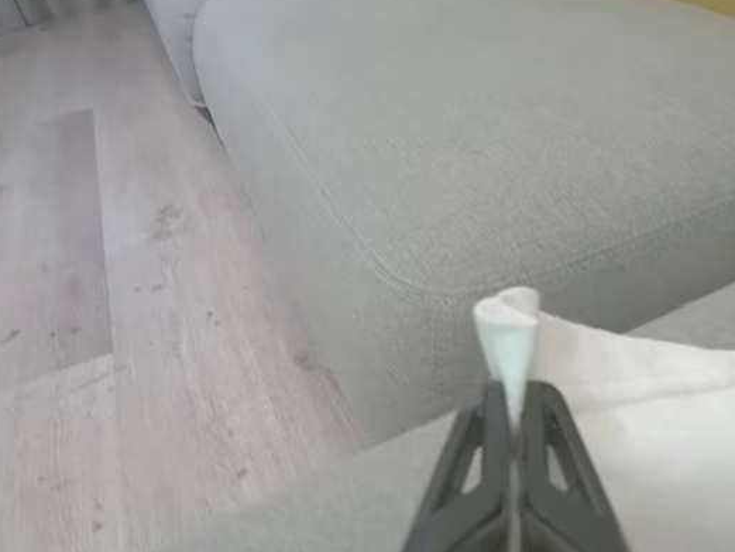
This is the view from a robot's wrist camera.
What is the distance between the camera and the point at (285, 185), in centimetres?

It's about 69.8 centimetres away.

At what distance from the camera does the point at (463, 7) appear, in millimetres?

870 millimetres.

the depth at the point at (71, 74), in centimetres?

About 242.1 centimetres.

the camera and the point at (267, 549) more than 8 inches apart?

Yes

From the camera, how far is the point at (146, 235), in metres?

Estimated at 1.369 metres.

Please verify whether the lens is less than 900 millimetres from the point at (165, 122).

No

